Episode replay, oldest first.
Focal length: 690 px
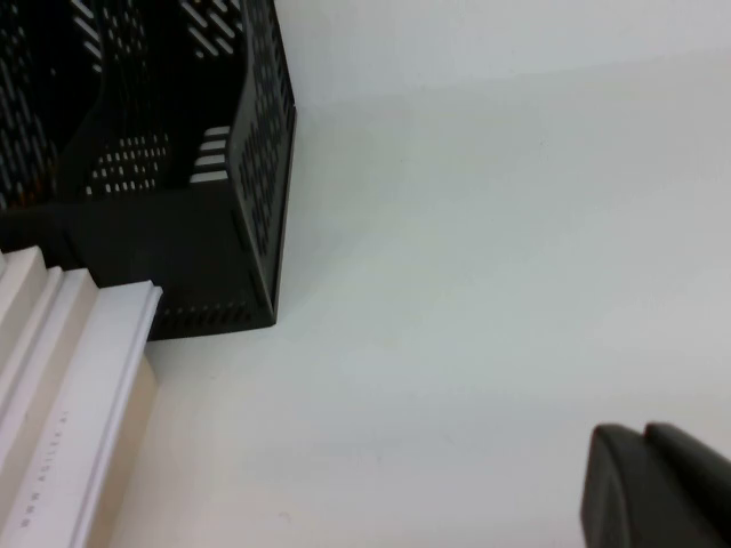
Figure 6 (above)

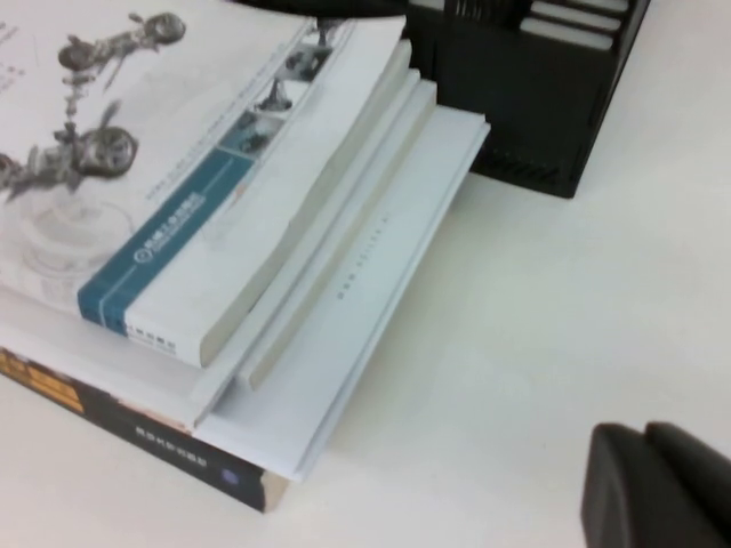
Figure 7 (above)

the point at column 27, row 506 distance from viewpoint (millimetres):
291
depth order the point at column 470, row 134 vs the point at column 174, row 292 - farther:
point at column 470, row 134
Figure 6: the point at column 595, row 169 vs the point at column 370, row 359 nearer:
point at column 370, row 359
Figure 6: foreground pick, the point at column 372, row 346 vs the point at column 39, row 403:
point at column 39, row 403
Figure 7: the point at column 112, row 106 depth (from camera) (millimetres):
314
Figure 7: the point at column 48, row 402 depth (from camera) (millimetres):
315
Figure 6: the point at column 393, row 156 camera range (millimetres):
494
